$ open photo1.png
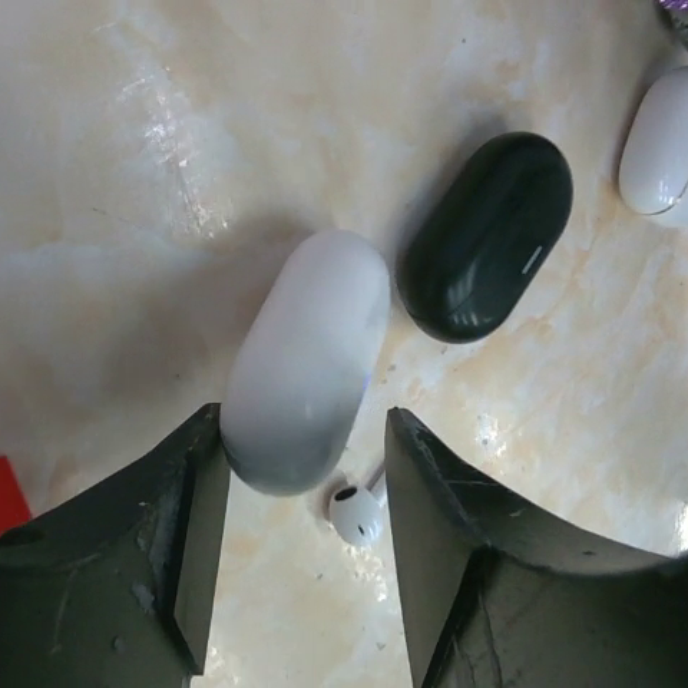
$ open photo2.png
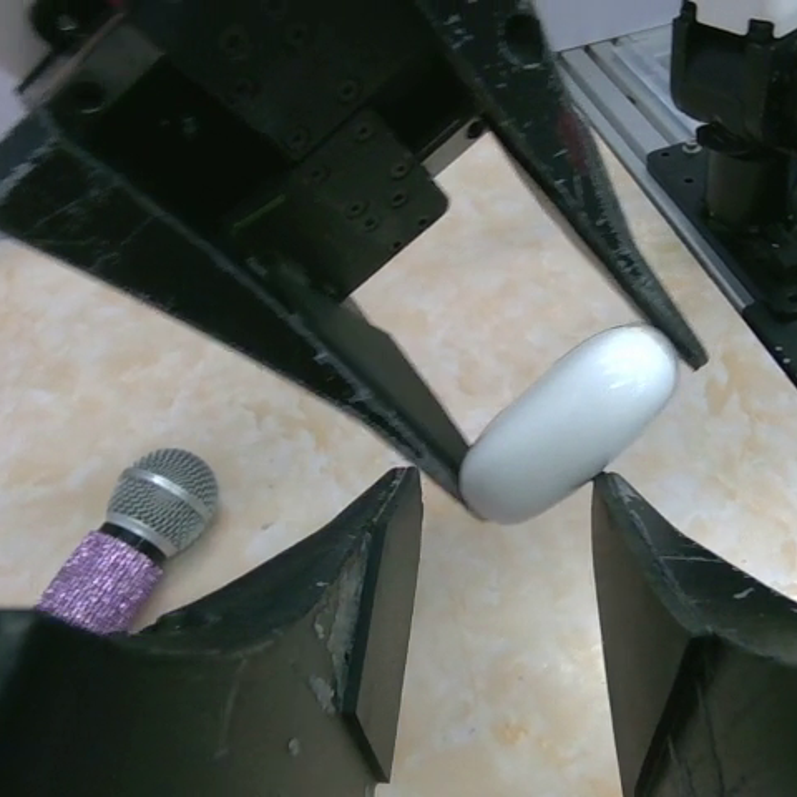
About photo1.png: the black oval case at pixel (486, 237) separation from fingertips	0.072 m
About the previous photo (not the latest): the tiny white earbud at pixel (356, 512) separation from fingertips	0.052 m
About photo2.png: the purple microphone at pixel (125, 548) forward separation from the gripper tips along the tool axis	0.083 m
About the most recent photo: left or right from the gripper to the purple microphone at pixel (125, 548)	left
